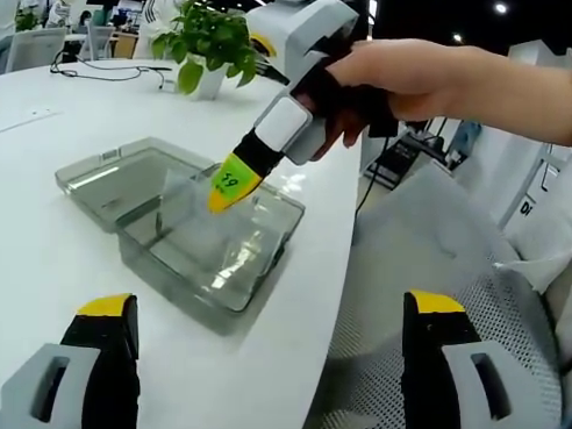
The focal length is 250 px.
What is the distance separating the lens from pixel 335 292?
25.2 cm

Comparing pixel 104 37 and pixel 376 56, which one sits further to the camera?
pixel 104 37

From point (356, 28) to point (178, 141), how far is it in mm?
340

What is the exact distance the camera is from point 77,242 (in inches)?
6.34

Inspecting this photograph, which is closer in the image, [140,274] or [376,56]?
[376,56]

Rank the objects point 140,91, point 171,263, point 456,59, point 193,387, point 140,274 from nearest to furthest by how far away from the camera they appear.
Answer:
1. point 456,59
2. point 193,387
3. point 140,274
4. point 171,263
5. point 140,91

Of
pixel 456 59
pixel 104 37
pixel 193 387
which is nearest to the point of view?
pixel 456 59

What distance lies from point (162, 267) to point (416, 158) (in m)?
3.155

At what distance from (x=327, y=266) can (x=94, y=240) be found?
0.249 m

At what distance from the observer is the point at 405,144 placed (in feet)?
8.871

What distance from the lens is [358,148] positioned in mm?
852

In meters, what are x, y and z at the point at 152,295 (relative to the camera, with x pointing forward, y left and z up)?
(0.167, 0.104, -0.068)

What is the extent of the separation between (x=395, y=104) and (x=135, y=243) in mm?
216

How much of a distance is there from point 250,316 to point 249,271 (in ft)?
0.160

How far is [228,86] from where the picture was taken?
92.5 centimetres

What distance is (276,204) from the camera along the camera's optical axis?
27.5 cm

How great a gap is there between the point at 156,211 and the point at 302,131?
0.144m

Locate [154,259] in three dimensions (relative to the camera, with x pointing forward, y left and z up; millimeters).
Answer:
(146, 87, -32)

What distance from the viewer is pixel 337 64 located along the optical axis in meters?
0.127

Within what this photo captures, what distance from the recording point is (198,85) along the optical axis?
0.569 metres

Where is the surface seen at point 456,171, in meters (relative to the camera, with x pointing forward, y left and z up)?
(2.221, -1.906, 0.419)

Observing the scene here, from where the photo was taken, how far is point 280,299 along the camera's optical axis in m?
0.220

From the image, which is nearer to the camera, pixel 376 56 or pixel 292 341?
pixel 376 56
